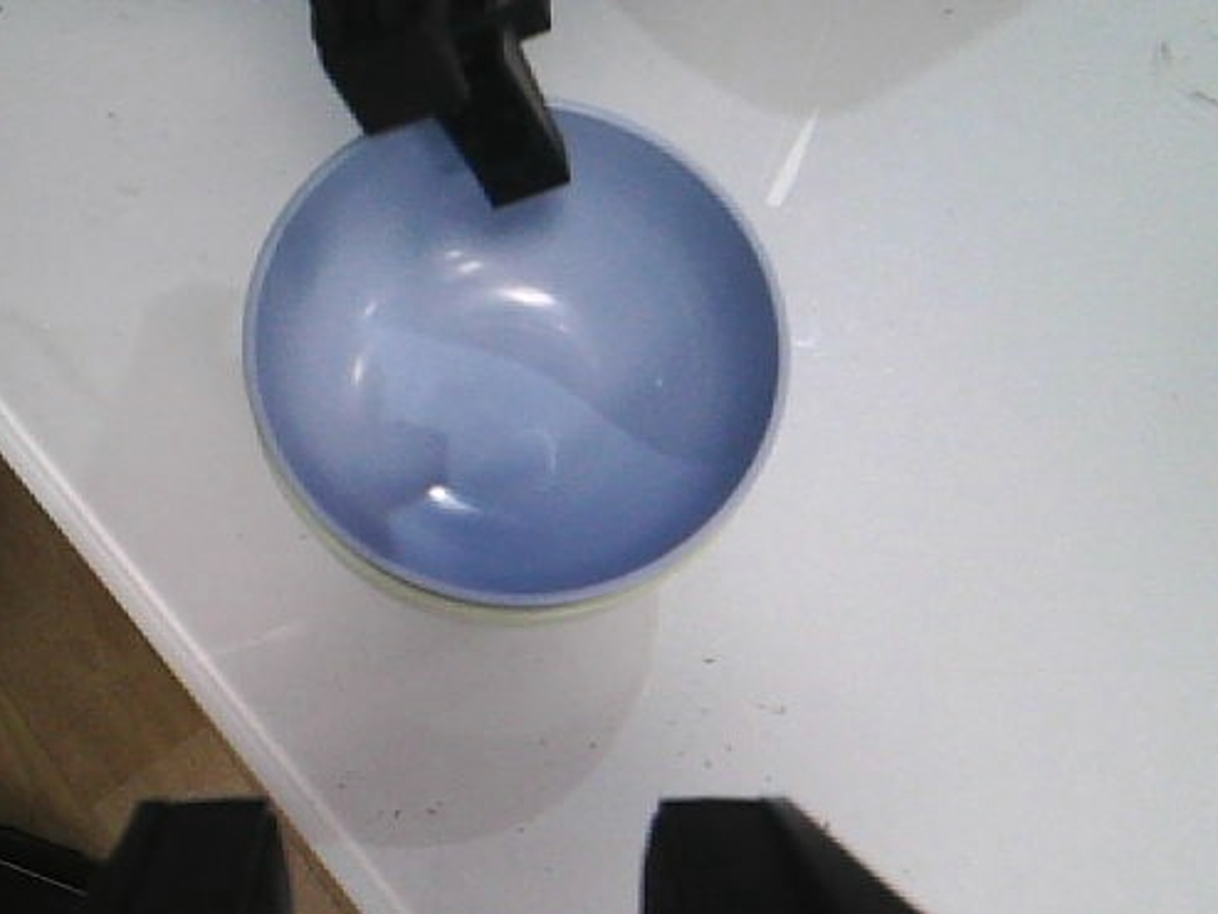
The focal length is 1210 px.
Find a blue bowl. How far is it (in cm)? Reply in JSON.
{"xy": [512, 401], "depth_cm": 37.0}
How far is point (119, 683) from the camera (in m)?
1.260
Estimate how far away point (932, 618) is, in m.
0.369
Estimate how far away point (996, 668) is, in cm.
36.3
